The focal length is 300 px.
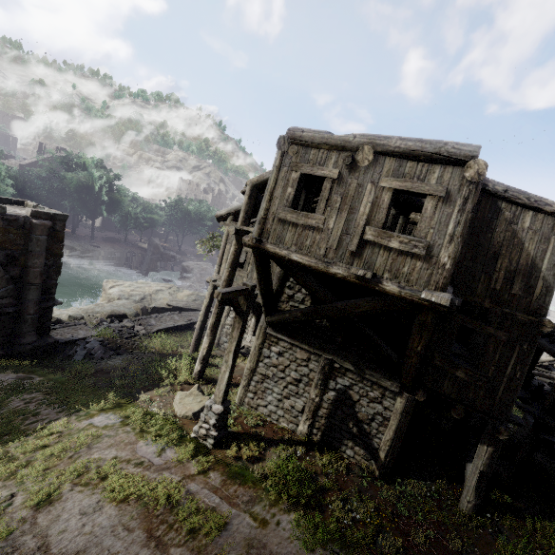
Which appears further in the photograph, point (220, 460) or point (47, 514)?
point (220, 460)

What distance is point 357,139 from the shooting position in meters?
6.96

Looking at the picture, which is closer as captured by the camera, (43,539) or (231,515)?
(43,539)

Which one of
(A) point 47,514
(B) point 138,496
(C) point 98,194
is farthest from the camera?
(C) point 98,194

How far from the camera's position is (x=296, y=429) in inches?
390

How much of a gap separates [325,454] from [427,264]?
21.4 ft

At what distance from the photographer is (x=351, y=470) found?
28.3 feet

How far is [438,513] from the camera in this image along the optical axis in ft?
24.8

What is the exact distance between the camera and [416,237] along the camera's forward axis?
20.7 feet

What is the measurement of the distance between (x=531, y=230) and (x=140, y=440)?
1124 cm

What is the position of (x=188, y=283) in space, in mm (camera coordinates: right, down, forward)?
(-14511, 1025, 50650)

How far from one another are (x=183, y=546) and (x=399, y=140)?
29.9 feet

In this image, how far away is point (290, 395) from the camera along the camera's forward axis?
1004cm

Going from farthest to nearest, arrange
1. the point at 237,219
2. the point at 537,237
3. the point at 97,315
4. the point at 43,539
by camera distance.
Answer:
the point at 97,315 → the point at 237,219 → the point at 537,237 → the point at 43,539

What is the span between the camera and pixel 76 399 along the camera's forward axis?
357 inches

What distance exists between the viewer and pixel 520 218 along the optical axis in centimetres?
738

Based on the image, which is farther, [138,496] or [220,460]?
[220,460]

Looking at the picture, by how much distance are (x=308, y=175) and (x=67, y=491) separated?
28.7ft

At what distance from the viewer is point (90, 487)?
649 centimetres

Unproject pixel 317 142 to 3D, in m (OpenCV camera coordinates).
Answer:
(1.00, -3.30, 7.43)

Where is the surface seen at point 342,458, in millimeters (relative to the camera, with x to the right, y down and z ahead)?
(1990, 5483, 9059)

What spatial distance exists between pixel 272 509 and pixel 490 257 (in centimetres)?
803

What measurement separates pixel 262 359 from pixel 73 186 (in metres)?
48.6
